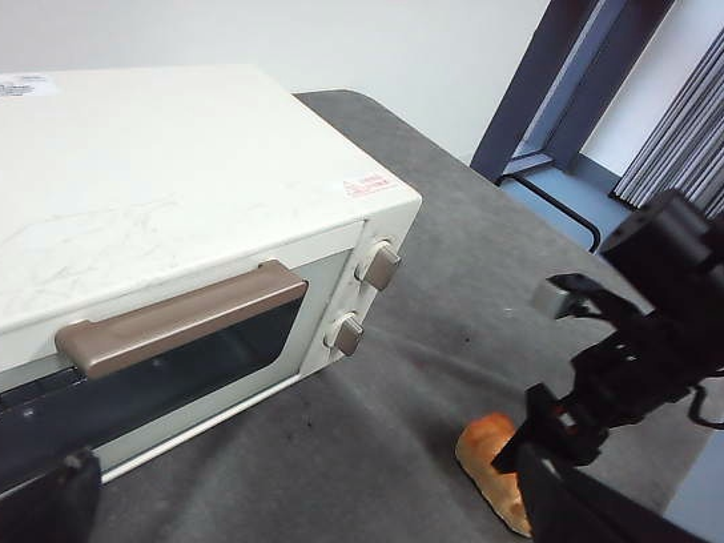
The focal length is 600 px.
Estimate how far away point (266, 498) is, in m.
0.457
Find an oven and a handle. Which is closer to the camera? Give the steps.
Oven: pixel (116, 186), depth ≈ 33.4 cm
Handle: pixel (182, 318), depth ≈ 29.3 cm
Compare the depths: 29.3 < 33.4
Answer: handle
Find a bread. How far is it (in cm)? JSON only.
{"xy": [487, 459], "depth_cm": 51.1}
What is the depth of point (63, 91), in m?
0.398
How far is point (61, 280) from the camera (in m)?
0.272
